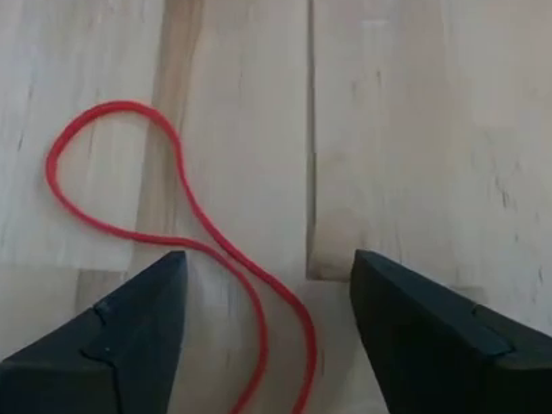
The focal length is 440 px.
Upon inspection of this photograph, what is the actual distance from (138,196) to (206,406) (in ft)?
0.157

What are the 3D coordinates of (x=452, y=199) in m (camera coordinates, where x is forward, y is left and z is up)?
(0.109, -0.041, 0.002)

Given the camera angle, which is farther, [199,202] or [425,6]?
[425,6]

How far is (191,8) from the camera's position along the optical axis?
0.113 meters

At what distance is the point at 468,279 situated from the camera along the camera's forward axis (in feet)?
0.342

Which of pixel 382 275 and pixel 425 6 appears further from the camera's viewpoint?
pixel 425 6

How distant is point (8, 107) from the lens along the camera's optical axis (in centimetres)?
10.3

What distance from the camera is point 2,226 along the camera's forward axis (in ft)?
0.317

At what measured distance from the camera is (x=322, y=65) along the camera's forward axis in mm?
114

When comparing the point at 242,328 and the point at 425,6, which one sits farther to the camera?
the point at 425,6

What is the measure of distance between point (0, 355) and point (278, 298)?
62mm

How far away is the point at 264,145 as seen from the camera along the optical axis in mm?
106

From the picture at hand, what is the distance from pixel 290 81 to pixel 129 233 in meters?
0.054

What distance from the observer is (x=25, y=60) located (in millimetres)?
106

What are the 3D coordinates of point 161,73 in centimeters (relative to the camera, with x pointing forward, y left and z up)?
(10.7, 2.9, 3.3)

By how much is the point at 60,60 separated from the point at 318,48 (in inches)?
2.61

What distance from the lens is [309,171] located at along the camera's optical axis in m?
0.106

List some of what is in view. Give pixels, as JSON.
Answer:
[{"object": "single red band", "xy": [117, 107]}]
